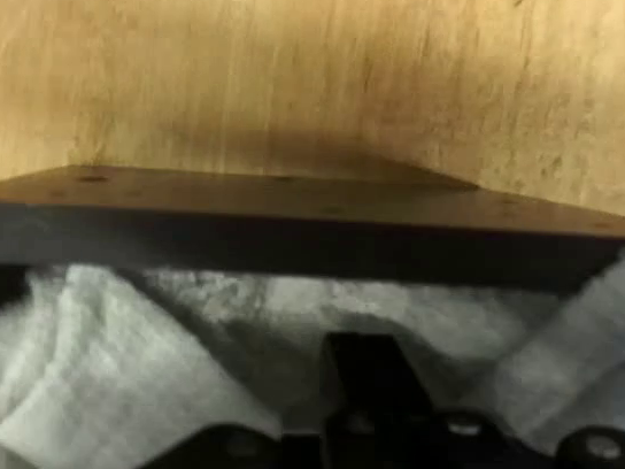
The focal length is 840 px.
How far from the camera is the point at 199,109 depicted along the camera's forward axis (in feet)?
0.873

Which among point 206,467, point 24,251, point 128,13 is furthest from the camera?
point 128,13

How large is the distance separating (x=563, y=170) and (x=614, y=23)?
0.154ft

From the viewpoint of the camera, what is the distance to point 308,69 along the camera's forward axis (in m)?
0.268

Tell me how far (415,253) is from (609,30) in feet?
0.547

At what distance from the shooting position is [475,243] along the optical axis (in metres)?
0.145

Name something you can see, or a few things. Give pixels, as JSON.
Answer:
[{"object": "towel", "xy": [129, 389]}]

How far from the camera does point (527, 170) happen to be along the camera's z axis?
0.281 metres

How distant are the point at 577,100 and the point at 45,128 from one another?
168 millimetres

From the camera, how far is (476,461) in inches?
4.70

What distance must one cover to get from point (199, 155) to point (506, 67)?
0.100 meters

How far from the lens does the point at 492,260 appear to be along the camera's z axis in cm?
14.6

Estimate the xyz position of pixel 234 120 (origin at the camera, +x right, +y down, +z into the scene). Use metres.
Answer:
(-0.025, -0.036, 0.268)

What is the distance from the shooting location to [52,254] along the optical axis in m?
0.137

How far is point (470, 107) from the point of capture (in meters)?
0.276

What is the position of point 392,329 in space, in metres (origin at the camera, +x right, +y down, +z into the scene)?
(0.015, 0.019, 0.167)

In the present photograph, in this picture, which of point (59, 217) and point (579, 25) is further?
point (579, 25)

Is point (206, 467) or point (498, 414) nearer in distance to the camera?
point (206, 467)
